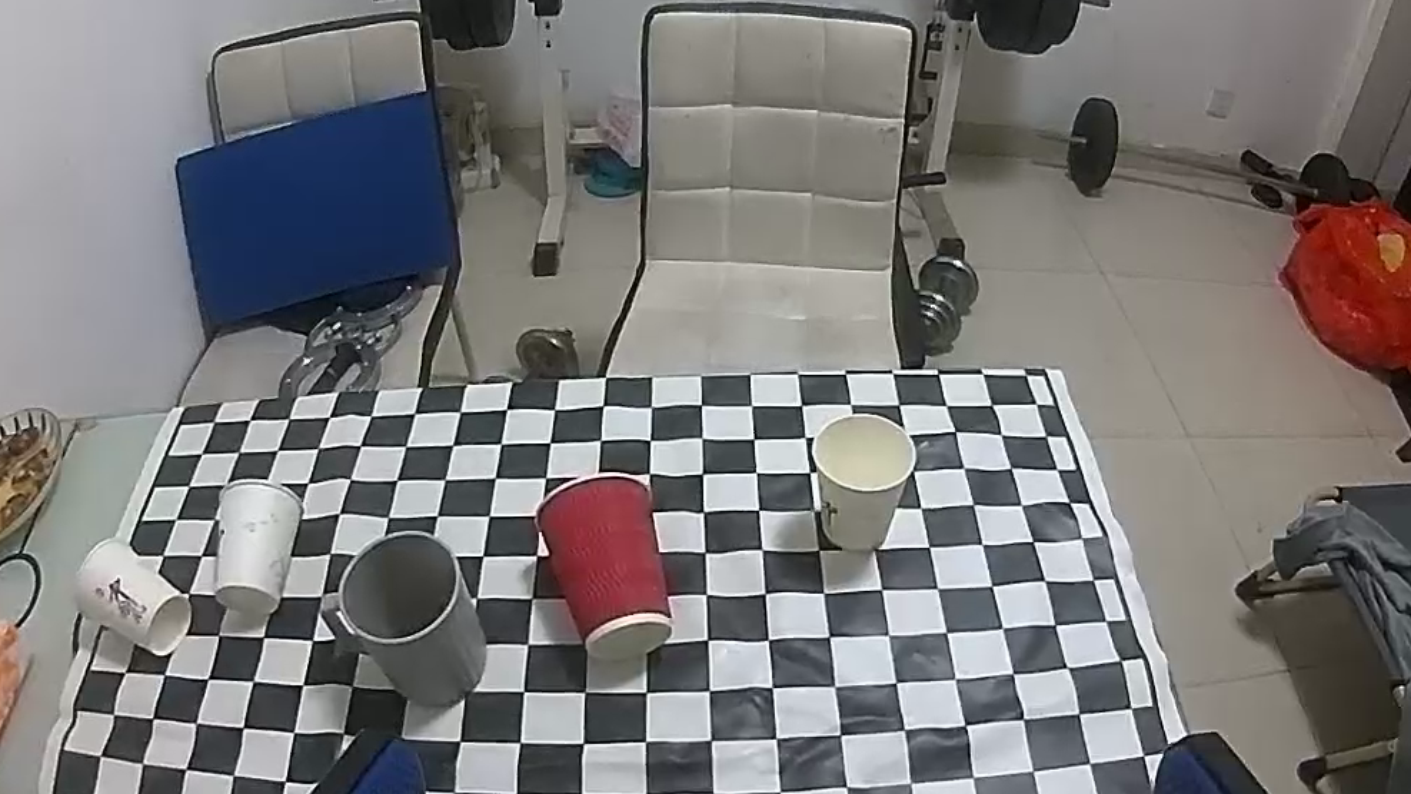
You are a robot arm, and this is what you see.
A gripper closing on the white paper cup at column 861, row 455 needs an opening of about 6.3 cm.
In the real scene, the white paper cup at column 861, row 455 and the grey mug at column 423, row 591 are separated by 31.6 cm, point to point.
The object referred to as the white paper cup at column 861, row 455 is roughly 9.9 cm long.
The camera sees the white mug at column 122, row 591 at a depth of 52.5 cm.
